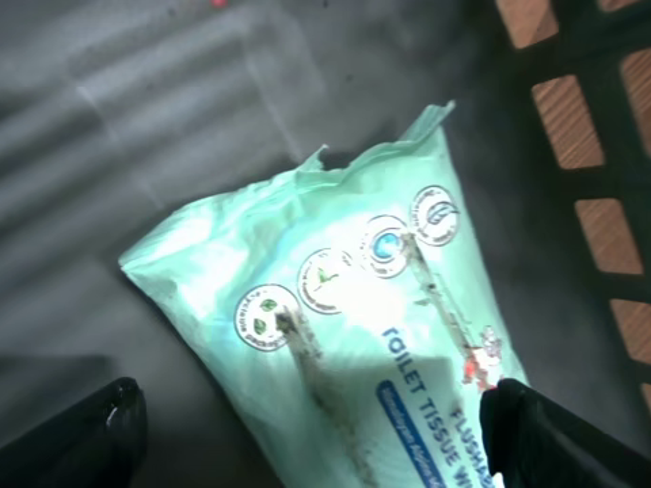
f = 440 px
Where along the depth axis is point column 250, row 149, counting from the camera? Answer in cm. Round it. Looks like 11 cm.
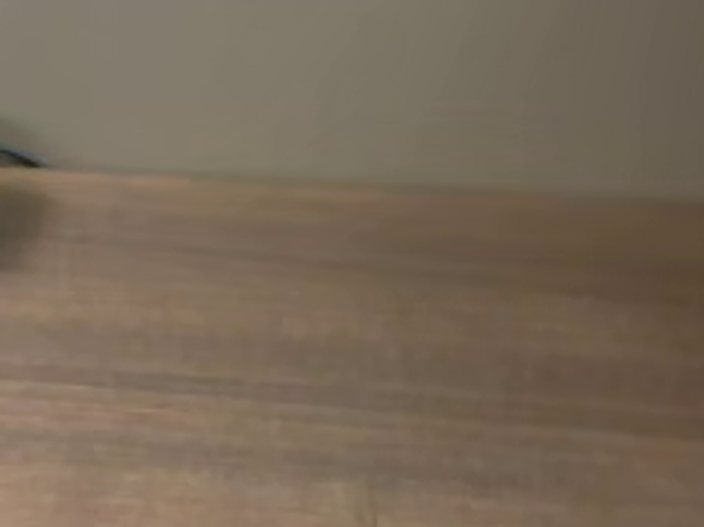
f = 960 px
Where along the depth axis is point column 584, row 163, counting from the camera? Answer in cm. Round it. Looks like 66 cm.
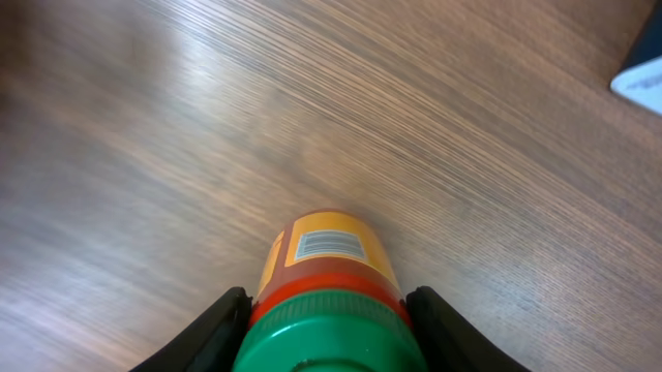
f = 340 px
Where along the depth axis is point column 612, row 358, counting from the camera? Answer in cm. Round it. Looks like 28 cm.
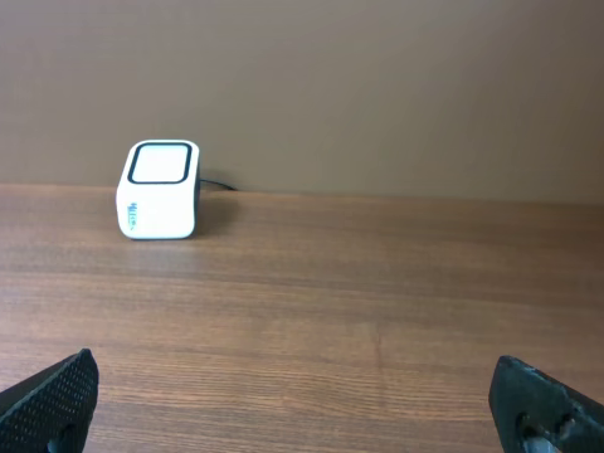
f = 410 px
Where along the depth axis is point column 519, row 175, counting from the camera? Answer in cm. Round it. Looks like 62 cm.
